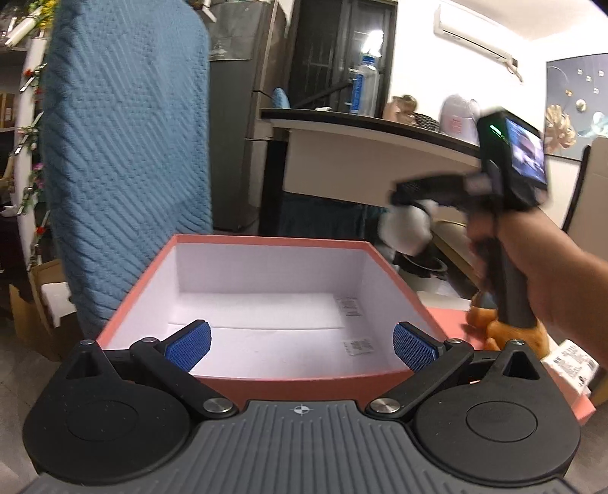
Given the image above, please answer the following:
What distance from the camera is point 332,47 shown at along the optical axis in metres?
1.953

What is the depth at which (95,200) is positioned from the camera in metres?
0.209

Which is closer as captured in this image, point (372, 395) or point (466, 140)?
point (372, 395)

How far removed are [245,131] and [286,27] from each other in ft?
3.449

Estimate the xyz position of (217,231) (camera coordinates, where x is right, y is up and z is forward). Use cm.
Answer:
(-58.1, 16.8, 193.0)

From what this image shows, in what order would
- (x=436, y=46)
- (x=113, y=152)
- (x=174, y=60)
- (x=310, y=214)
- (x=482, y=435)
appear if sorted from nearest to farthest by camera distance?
(x=482, y=435), (x=113, y=152), (x=174, y=60), (x=310, y=214), (x=436, y=46)

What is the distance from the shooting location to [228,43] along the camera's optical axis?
4.719 feet

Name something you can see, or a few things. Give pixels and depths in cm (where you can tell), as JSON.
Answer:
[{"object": "desk", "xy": [380, 151], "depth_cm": 58.2}, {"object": "pink box lid", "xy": [583, 409]}, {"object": "cardboard box", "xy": [41, 308]}, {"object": "orange plush", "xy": [494, 330], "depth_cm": 34.2}, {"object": "water bottle", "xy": [364, 86]}]

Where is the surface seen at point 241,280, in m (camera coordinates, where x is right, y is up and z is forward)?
(-0.103, -0.043, 0.484)

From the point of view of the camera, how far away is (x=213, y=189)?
71.68 inches

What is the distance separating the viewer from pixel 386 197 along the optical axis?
2.062 ft

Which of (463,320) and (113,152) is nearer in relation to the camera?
(113,152)

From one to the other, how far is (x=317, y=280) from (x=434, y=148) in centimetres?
34.4

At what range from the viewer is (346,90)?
213.2 cm

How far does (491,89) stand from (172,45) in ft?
8.891

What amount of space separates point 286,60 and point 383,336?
2.359 metres

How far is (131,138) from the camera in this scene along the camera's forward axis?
0.259 metres

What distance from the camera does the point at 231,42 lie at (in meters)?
1.435
